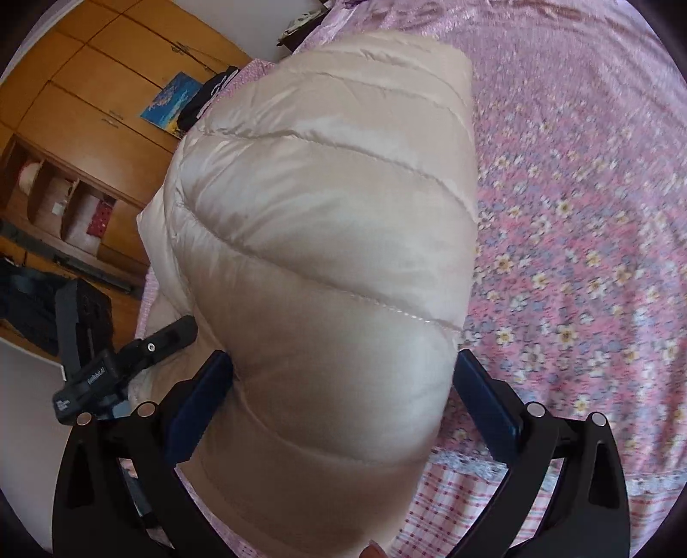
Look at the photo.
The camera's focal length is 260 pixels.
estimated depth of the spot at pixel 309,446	7 cm
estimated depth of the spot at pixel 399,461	7 cm
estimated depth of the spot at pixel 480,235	14 cm
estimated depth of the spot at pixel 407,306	8 cm
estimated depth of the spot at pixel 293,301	8 cm
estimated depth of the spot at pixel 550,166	11 cm
